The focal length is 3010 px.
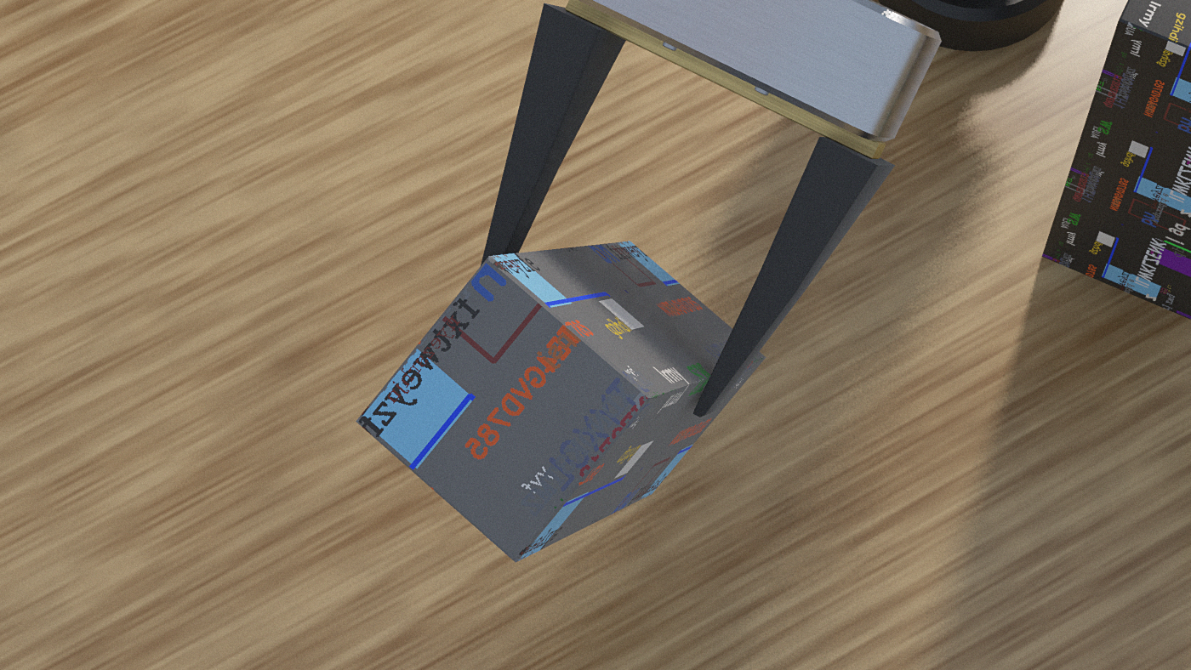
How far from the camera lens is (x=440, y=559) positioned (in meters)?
1.236

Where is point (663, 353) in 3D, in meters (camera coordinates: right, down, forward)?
(0.022, 0.006, 0.982)

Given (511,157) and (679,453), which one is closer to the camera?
(511,157)

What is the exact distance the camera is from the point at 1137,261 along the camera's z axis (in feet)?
4.107

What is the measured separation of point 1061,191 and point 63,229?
0.431 meters

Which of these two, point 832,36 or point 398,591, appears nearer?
point 832,36

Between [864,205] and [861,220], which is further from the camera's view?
[861,220]

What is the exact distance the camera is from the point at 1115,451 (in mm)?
1254

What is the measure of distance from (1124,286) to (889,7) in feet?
0.535

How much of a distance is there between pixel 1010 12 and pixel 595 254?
0.327 metres

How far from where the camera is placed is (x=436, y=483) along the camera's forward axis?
92.9cm

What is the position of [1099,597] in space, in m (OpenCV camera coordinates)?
(0.206, 0.107, 1.229)

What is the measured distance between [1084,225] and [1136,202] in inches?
1.60

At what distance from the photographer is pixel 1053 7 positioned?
1318mm

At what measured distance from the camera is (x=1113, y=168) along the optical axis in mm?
1193

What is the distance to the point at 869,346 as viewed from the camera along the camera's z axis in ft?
4.175

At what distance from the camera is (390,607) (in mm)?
1228
